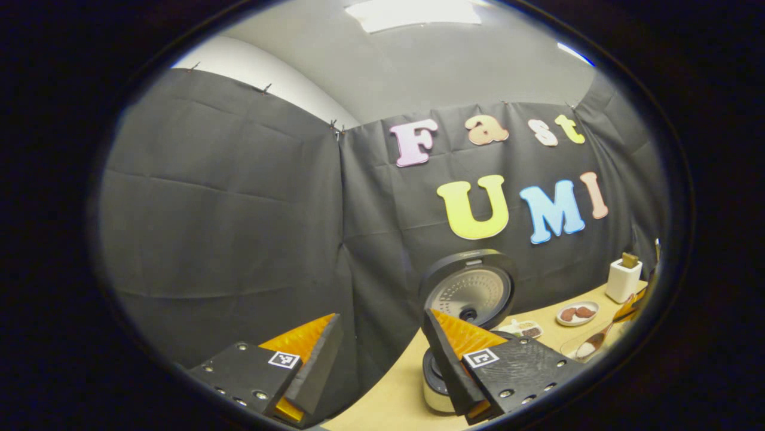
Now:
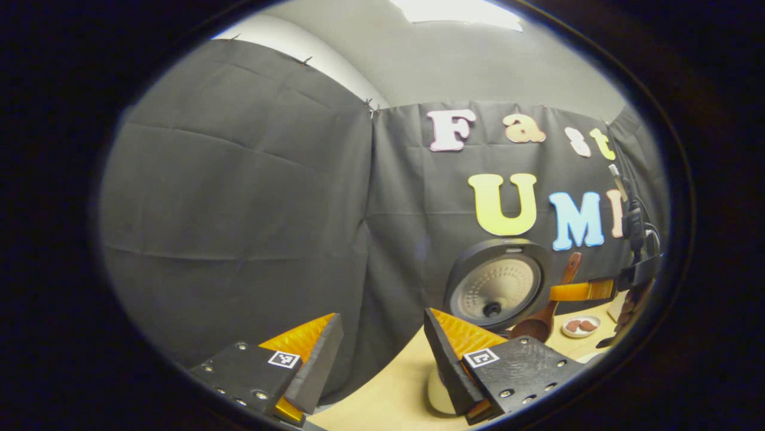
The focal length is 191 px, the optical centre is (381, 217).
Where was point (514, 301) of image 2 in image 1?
[489, 305]
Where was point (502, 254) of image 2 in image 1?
[464, 267]
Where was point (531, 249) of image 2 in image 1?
[492, 259]
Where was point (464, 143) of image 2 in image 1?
[429, 155]
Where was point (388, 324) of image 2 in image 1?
[383, 336]
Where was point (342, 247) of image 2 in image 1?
[326, 271]
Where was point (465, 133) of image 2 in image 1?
[428, 144]
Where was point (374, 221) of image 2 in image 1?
[352, 243]
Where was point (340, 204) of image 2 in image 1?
[317, 230]
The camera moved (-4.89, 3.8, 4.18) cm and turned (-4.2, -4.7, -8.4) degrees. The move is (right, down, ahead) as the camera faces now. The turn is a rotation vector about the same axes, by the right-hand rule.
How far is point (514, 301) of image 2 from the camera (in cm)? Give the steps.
Same point in image 1: (489, 305)
Lens distortion: too large to triangulate
Estimated depth ≈ 31.7 cm
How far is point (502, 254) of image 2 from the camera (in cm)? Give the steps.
Same point in image 1: (464, 267)
Lens distortion: too large to triangulate
Estimated depth ≈ 30.9 cm
